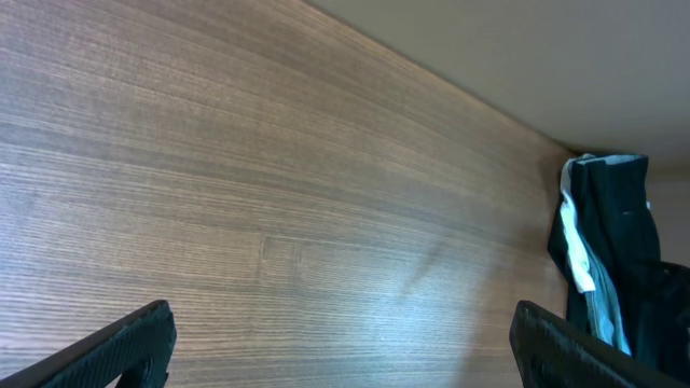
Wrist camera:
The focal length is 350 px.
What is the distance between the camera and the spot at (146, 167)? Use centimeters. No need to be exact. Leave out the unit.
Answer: 28
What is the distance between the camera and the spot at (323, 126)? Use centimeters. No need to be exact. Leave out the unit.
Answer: 38
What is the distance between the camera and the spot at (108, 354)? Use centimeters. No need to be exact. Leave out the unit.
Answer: 7
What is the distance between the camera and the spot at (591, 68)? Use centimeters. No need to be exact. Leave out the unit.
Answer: 48
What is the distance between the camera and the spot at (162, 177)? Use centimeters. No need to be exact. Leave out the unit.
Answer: 28
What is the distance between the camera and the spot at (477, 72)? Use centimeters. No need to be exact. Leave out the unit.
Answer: 51
